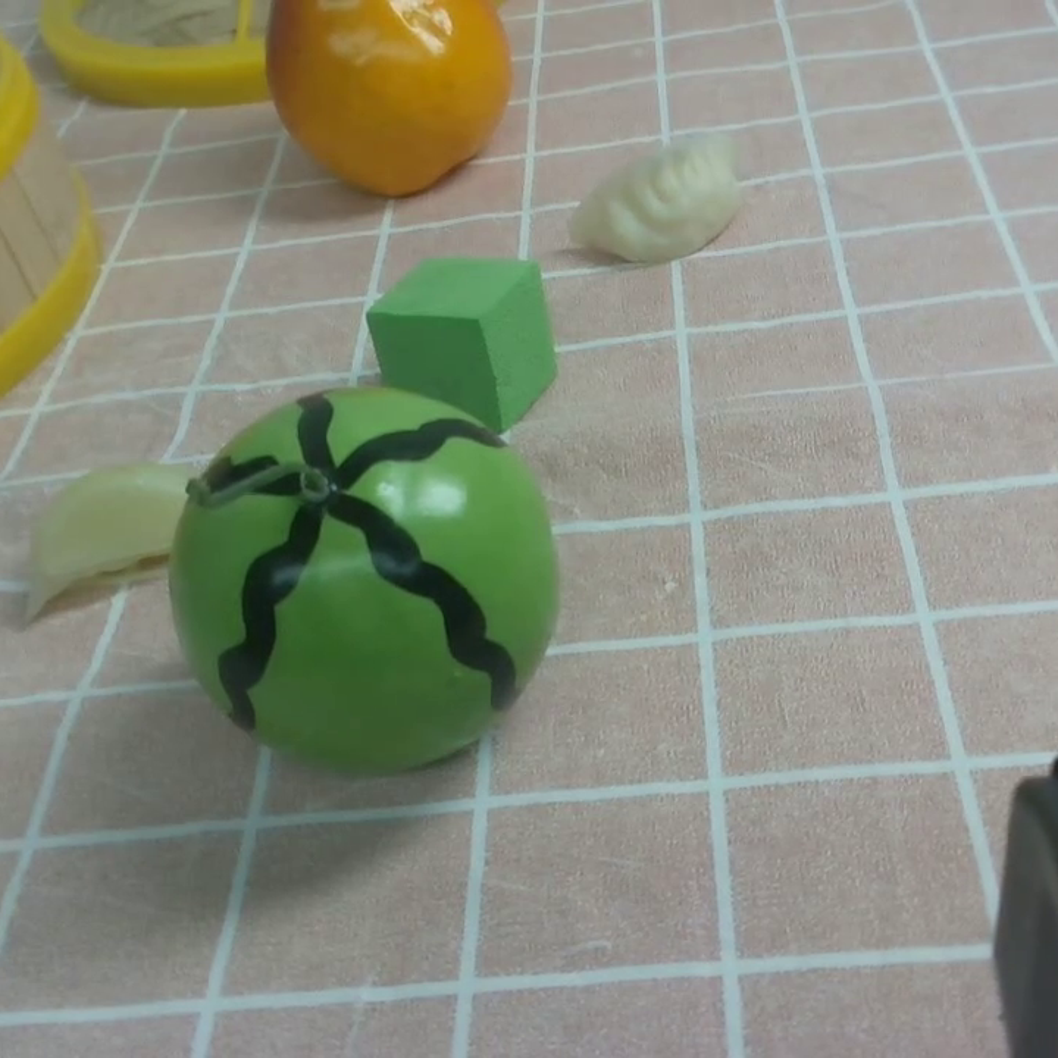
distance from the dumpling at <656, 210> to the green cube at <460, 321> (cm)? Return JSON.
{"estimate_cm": 9.7}

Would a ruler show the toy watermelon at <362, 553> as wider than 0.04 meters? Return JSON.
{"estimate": true}

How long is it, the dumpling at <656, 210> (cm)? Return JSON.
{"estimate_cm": 5.2}

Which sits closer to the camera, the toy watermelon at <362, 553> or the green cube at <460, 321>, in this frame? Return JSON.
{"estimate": "toy watermelon"}

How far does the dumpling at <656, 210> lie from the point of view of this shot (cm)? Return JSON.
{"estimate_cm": 40.2}

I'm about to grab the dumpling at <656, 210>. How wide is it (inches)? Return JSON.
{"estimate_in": 1.3}

